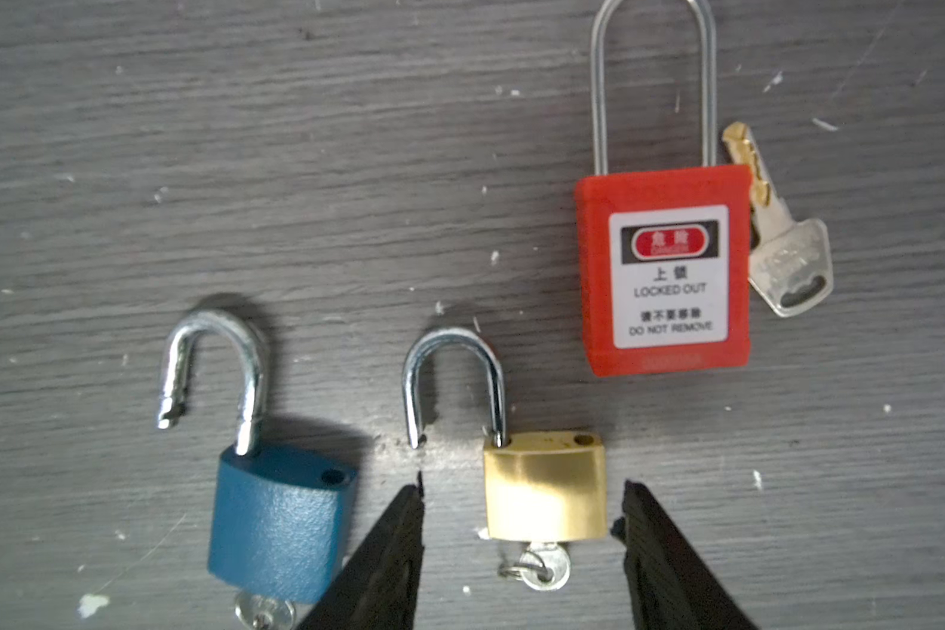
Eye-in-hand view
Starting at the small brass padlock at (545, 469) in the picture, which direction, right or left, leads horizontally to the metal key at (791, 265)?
right

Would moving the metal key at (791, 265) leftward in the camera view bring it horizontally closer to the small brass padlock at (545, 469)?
yes

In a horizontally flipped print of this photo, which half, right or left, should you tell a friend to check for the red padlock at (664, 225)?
left

